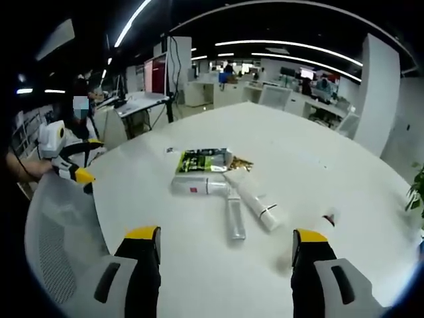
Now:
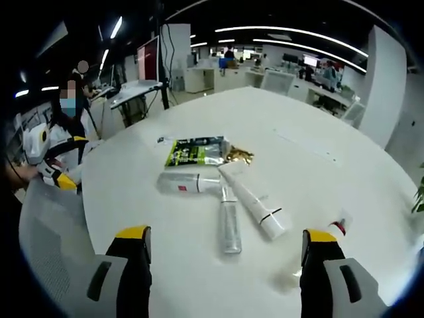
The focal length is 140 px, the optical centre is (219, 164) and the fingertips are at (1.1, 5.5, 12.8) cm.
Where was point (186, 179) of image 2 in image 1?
[196, 182]
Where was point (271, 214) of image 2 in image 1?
[267, 210]
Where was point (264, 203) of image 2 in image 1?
[262, 201]
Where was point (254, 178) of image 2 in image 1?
[254, 181]
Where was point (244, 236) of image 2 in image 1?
[247, 227]
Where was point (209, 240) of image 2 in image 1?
[216, 232]
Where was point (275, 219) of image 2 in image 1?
[272, 212]
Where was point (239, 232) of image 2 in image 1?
[242, 223]
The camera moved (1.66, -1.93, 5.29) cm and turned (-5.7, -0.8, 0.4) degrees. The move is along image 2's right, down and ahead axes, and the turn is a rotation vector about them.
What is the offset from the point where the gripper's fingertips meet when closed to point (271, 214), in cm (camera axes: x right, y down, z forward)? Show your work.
In image 1: (267, 210)
Lens distortion: too large to triangulate
Depth ≈ 19.5 cm
Right of the camera ≈ 7.9 cm
Down from the camera ≈ 7.7 cm
From the fingertips = (right, down, depth) - fingertips = (7.9, 7.7, 19.5) - (1.1, 5.5, 12.8) = (6.8, 2.2, 6.7) cm
Is that point where the fingertips would close? no
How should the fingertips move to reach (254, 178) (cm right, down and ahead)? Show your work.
In image 1: (254, 181)
Lens distortion: small
Without the rotation = (254, 181) rotated by (5.7, 0.8, -0.4) degrees = (256, 167)
Shift in y = 167 - 178 = -11 px
Pixels from centre = 167 - 164 = 3 px
Depth = (focal length * move down - pixels from centre * move ahead) / shift = (140 * (-1.93) - 3 * 5.29) / (-11) = (-270.2 - 15.87) / (-11) = -286.07 / (-11) = 26.0 cm
Right of the camera = (x - centre x) * depth / focal length = (254 - 219) * 26.0 / 140 = 6.5 cm
Down from the camera = (y - centre y) * depth / focal length = (178 - 164) * 26.0 / 140 = 2.6 cm
From the fingertips = (right, down, depth) - fingertips = (6.5, 2.6, 26.0) - (1.1, 5.5, 12.8) = (5.4, -2.9, 13.2) cm
Is that point where the fingertips would close? no
